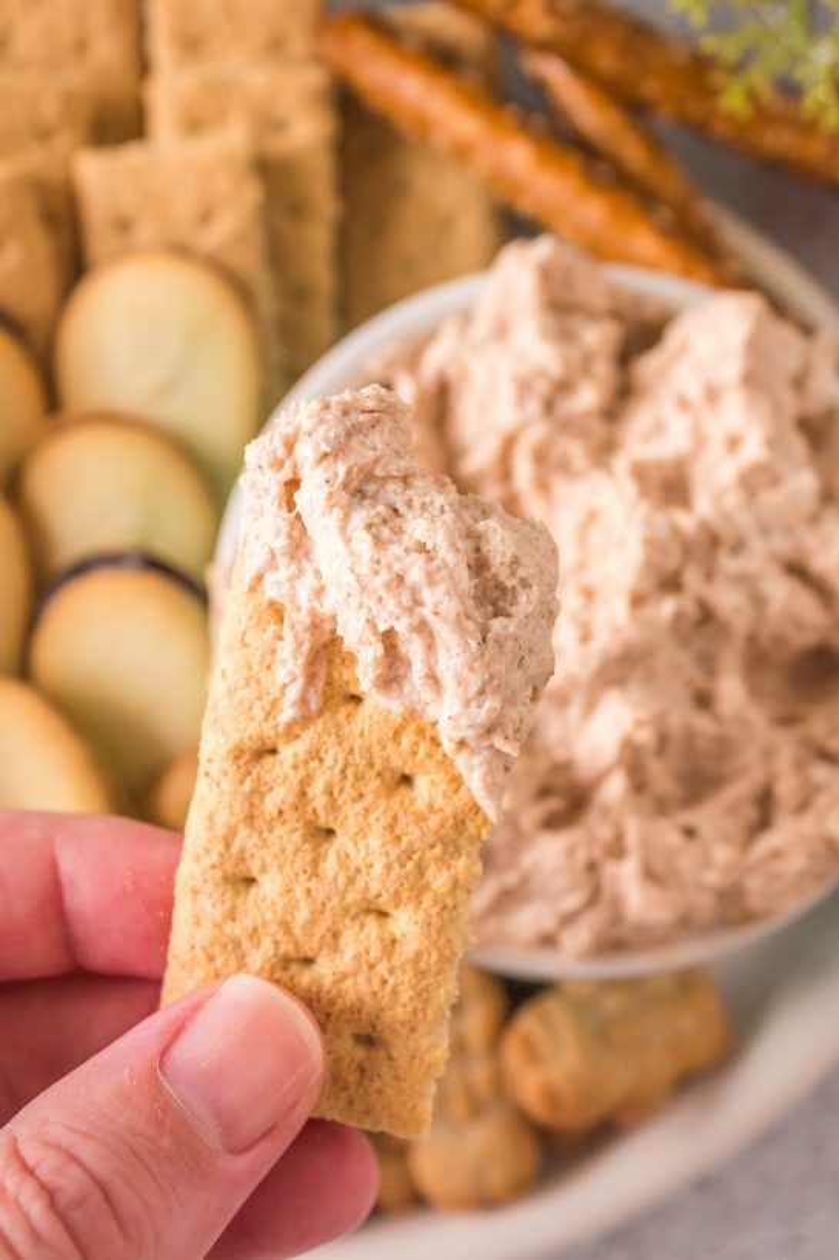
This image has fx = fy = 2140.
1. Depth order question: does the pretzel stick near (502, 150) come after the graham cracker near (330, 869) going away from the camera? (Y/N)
Y
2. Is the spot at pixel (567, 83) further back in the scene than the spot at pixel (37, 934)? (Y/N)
Y
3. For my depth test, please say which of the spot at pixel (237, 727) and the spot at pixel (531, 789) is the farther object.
The spot at pixel (531, 789)
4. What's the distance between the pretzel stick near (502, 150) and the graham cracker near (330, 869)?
0.136 meters
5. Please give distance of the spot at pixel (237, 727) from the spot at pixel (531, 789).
0.070 meters
